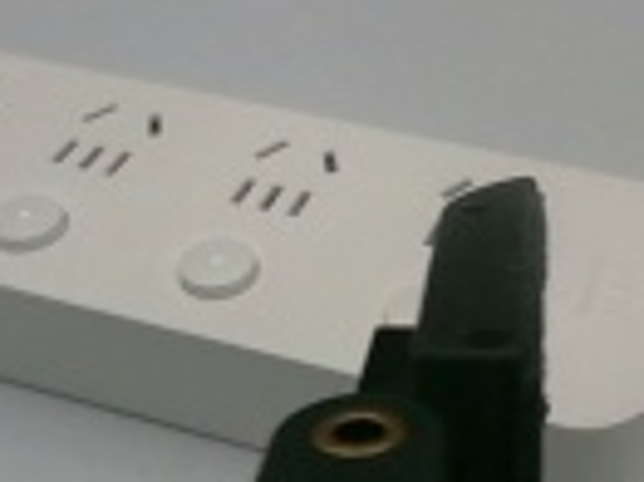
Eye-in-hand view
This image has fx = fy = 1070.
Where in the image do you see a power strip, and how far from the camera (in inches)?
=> <179, 258>, 9 in
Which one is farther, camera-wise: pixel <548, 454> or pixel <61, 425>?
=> pixel <61, 425>
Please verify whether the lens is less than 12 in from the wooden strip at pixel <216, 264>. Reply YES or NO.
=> I don't see a wooden strip.
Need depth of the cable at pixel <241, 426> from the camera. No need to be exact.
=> I don't see the cable anywhere in the frame.
